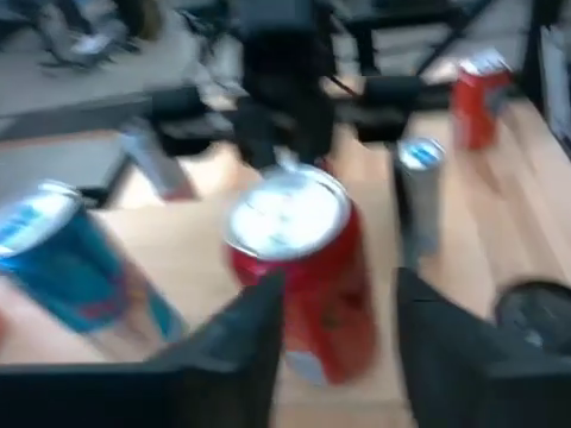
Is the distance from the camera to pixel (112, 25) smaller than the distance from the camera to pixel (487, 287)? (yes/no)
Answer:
No.
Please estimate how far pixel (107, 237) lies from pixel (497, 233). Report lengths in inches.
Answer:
Approximately 16.4 in.
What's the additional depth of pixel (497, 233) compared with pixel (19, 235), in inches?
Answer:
10.3 in, approximately.
